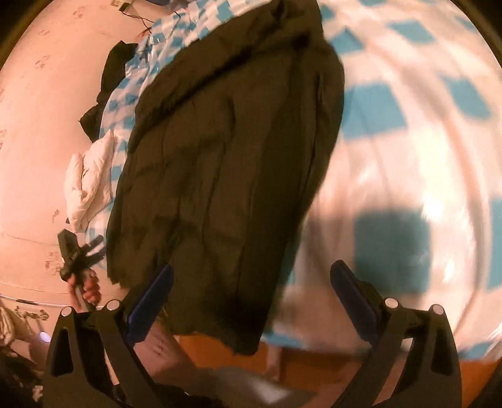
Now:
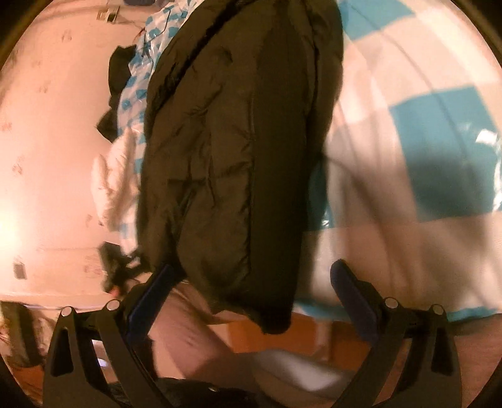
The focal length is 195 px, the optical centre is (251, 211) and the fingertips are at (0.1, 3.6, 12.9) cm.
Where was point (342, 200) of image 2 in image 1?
[305, 266]
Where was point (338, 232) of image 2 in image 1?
[299, 288]
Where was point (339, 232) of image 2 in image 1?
[300, 289]
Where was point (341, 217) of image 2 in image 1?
[303, 277]
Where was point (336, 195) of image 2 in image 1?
[301, 264]
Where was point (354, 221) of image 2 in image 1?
[311, 282]
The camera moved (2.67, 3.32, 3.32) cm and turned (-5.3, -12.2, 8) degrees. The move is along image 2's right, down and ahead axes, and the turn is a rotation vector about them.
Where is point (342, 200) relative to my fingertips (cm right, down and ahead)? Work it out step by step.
In image 1: (305, 266)
Lens distortion: too large to triangulate
Estimated depth ≈ 12.7 cm
Right of the camera ≈ 6.4 cm
Down from the camera ≈ -0.8 cm
From the fingertips = (right, down, depth) − fingertips = (6.4, -0.8, 12.7) − (0.1, 3.6, 12.9) = (6.3, -4.4, -0.2) cm
If I closed now, would that point be between the fingertips? no
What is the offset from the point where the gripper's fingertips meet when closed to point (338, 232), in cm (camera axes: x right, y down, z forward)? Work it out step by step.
In image 1: (299, 288)
Lens distortion: too large to triangulate
Estimated depth ≈ 13.0 cm
Right of the camera ≈ 6.3 cm
Down from the camera ≈ 1.5 cm
From the fingertips = (right, down, depth) − fingertips = (6.3, 1.5, 13.0) − (0.1, 3.6, 12.9) = (6.2, -2.1, 0.1) cm
If I closed now, would that point be between the fingertips? no
